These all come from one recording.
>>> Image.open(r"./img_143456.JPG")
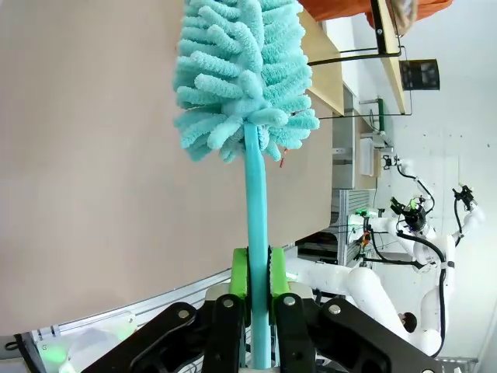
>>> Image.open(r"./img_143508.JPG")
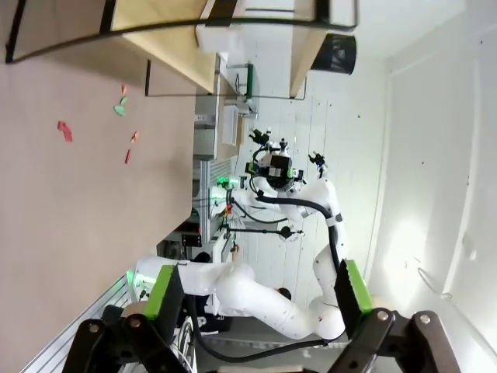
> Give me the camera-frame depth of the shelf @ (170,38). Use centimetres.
32.1 cm
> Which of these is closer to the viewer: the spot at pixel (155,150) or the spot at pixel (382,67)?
the spot at pixel (155,150)
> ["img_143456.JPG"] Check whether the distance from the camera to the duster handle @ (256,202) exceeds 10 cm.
yep
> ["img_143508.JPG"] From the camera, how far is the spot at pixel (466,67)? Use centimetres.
164.1 cm
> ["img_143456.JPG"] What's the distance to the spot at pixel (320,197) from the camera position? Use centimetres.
107.7 cm
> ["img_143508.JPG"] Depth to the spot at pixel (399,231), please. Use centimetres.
301.5 cm
